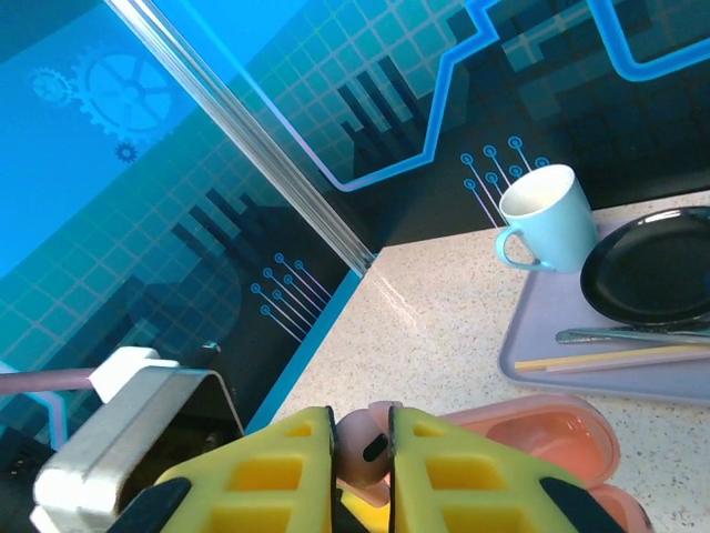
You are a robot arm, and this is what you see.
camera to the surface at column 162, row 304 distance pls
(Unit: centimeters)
about 67.5cm
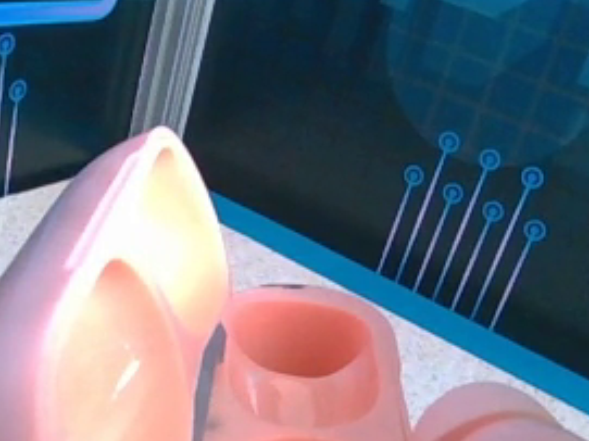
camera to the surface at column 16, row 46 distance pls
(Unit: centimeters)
about 64.2cm
